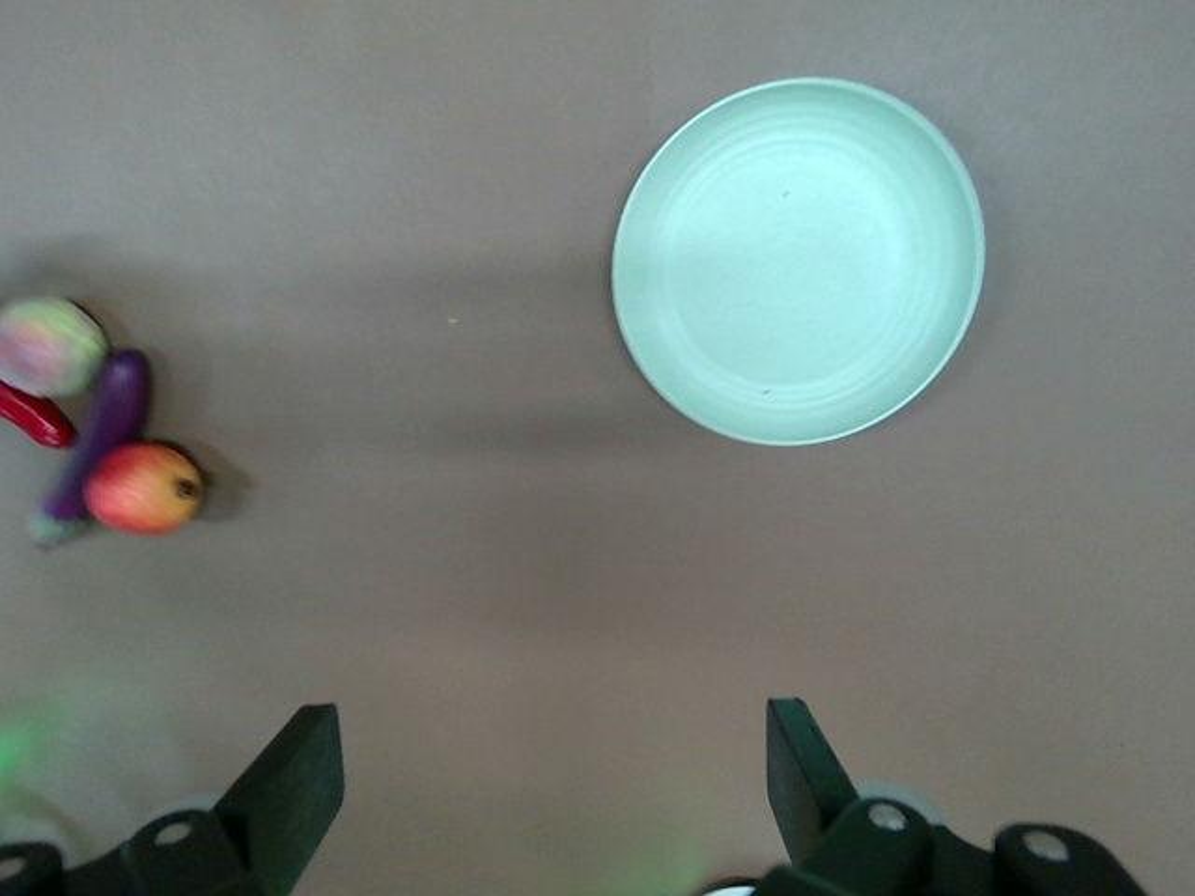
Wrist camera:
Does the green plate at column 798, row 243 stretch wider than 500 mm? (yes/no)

No

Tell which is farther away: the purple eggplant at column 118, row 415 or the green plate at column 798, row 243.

The purple eggplant

